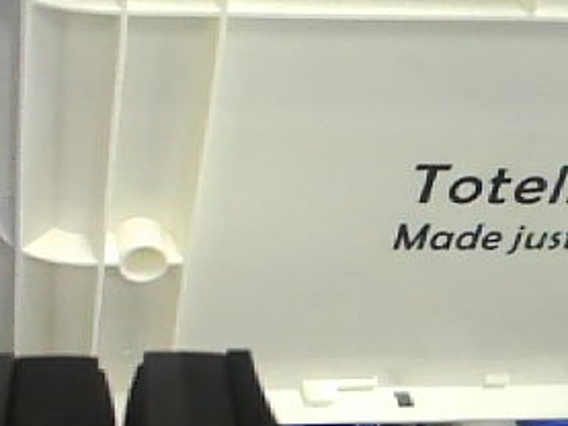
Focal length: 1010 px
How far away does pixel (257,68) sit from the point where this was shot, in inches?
approximately 11.3 in
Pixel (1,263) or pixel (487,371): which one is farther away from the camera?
pixel (487,371)
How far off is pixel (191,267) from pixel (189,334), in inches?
approximately 1.2 in
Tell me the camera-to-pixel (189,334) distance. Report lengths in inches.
approximately 13.7 in
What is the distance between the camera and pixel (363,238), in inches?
approximately 13.3 in
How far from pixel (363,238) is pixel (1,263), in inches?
approximately 4.6 in
